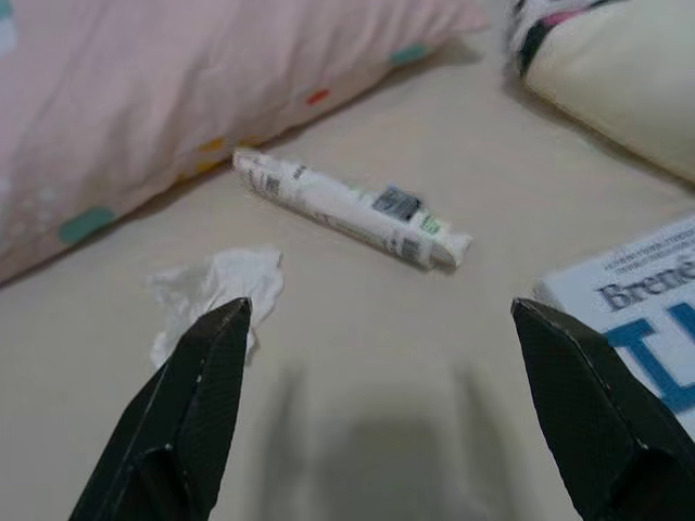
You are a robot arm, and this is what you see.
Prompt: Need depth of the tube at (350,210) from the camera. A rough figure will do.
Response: about 24 centimetres

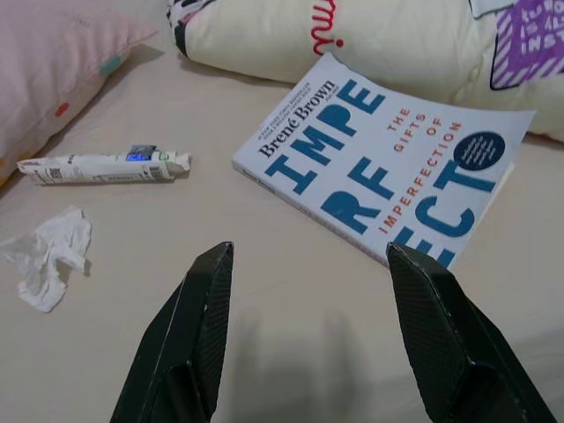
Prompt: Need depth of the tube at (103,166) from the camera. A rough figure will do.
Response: about 31 centimetres

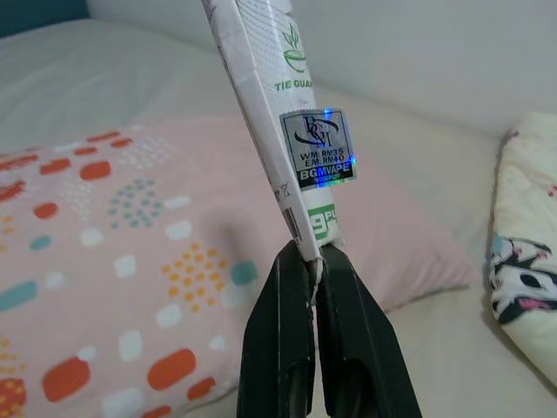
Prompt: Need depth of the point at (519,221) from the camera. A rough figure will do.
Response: about 49 centimetres

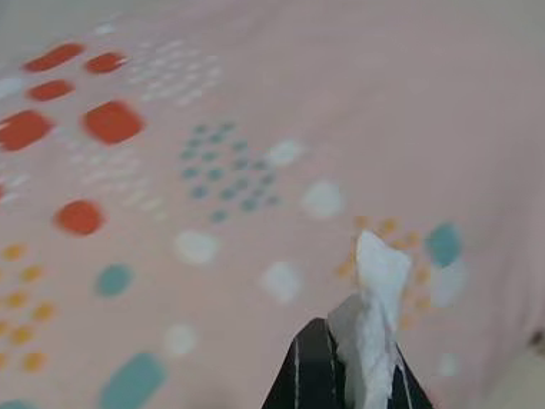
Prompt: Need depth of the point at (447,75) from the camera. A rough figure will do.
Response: about 38 centimetres

